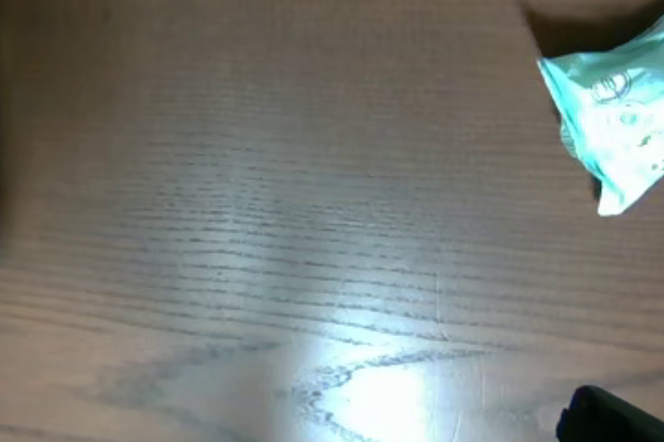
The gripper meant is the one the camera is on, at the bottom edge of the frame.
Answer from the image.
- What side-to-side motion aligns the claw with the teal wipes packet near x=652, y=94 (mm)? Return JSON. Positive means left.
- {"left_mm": -141}
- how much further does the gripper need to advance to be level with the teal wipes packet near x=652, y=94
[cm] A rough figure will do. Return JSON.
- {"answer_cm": 14}
